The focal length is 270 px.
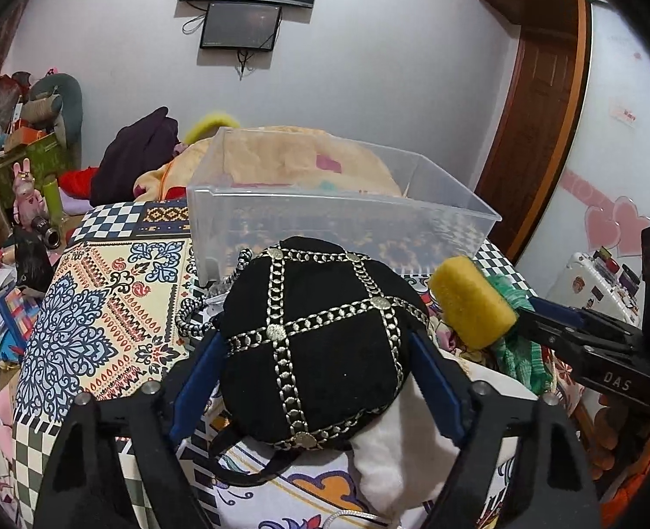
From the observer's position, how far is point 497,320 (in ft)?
0.41

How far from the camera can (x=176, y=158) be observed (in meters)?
0.66

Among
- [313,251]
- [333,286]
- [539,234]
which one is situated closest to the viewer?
[333,286]

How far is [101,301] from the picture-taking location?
14.4 centimetres

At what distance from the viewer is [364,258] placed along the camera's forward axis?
16.2 cm

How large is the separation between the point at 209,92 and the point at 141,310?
59.52 inches

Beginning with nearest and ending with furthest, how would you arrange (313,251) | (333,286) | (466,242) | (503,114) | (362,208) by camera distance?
1. (333,286)
2. (313,251)
3. (362,208)
4. (466,242)
5. (503,114)

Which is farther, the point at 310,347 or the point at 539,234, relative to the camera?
the point at 539,234

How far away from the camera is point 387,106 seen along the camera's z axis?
5.030 feet

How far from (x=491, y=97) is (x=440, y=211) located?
244.7 centimetres

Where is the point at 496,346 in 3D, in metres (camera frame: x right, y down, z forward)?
(0.117, 0.055, 0.148)

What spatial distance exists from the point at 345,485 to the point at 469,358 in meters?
0.11

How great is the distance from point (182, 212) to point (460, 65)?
2.21 meters

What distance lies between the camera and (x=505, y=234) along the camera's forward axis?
72.15 inches

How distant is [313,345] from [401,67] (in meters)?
1.90

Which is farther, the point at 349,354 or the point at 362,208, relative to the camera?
the point at 362,208

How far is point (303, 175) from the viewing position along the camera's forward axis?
0.30 meters

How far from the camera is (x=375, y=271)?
149 mm

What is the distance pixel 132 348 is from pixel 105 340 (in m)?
0.02

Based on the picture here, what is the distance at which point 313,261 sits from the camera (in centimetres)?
14.3

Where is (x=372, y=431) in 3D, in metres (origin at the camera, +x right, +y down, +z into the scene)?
(0.022, 0.075, 0.102)

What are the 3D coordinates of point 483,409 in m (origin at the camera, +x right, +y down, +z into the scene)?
(0.047, 0.042, 0.059)

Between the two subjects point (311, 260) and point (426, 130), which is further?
point (426, 130)
